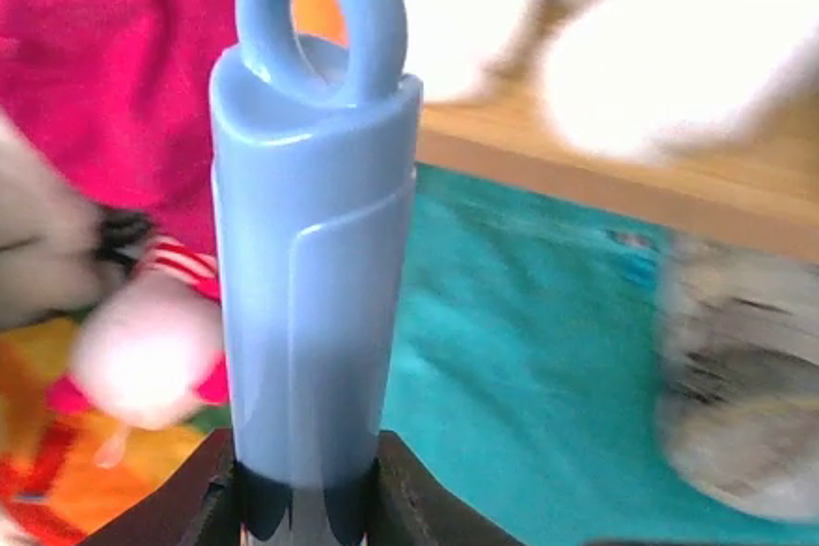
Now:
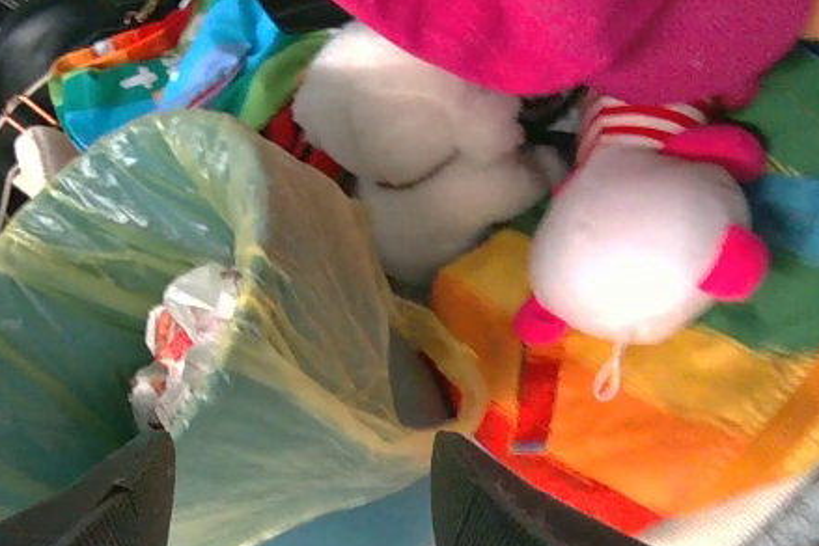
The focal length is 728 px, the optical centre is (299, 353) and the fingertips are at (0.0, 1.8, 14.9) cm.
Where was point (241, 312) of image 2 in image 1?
out of view
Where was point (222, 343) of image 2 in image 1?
out of view
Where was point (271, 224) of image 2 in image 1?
out of view
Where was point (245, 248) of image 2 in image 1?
out of view
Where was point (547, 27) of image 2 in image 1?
[125, 159]
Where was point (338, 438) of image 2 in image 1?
out of view
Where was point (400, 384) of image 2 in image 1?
out of view
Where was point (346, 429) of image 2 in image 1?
out of view
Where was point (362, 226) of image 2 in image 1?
out of view
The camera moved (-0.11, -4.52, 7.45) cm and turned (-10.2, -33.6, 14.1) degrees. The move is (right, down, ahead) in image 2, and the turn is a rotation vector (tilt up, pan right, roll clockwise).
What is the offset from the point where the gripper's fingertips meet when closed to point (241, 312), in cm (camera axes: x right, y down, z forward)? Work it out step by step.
Same point in image 1: out of view, so can't triangulate
Depth ≈ 28.5 cm
Right of the camera = (x - centre x) × depth / focal length = (241 - 299) × 28.5 / 728 = -2.3 cm
Down from the camera = (y - centre y) × depth / focal length = (312 - 353) × 28.5 / 728 = -1.6 cm
From the fingertips = (right, down, depth) - fingertips = (-2.3, -1.6, 28.5) - (0.0, 1.8, 14.9) = (-2.3, -3.4, 13.6) cm
Between the fingers? no
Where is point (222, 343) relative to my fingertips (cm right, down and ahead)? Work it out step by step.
Same point in image 1: out of view, so can't triangulate
Depth ≈ 28.2 cm
Right of the camera = (x - centre x) × depth / focal length = (222 - 299) × 28.2 / 728 = -3.0 cm
Down from the camera = (y - centre y) × depth / focal length = (343 - 353) × 28.2 / 728 = -0.4 cm
From the fingertips = (right, down, depth) - fingertips = (-3.0, -0.4, 28.2) - (0.0, 1.8, 14.9) = (-3.0, -2.2, 13.3) cm
Between the fingers? no
